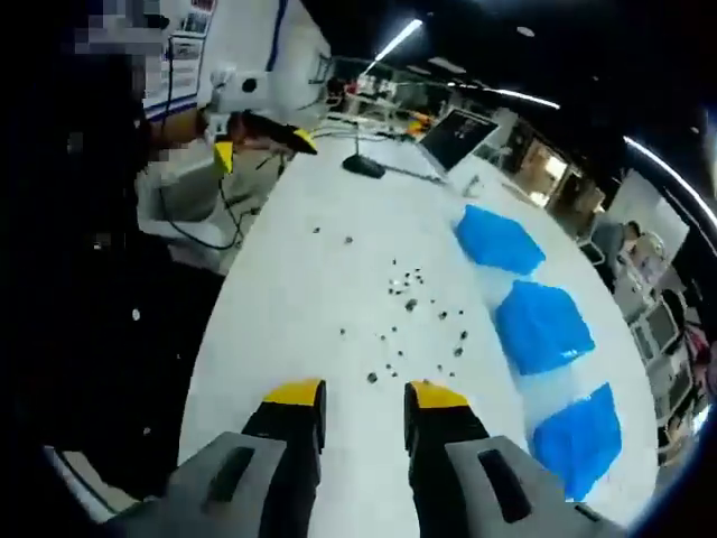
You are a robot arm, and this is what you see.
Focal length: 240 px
measured depth of the laptop at column 453, row 135: 64 centimetres
measured distance the laptop at column 453, row 135 to the resistors at column 415, row 304: 65 centimetres
point column 483, row 334 distance to camera: 26 centimetres
distance from camera to the resistors at column 415, row 304: 26 centimetres
point column 483, row 334 ↔ point column 185, row 203 distance: 81 centimetres
point-to-point distance point column 477, row 393–point column 473, row 268: 21 centimetres
direct distance point column 208, row 352–point column 268, row 114: 31 centimetres
point column 420, row 285 depth estimate: 29 centimetres
